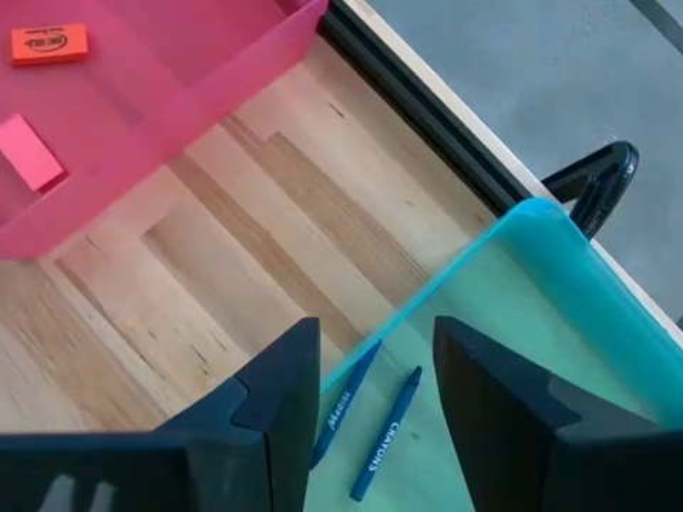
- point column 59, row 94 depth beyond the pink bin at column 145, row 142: 4 centimeters.
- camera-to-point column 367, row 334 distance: 30 centimeters.
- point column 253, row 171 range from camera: 31 centimeters.
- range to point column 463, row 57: 136 centimeters.
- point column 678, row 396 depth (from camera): 28 centimeters.
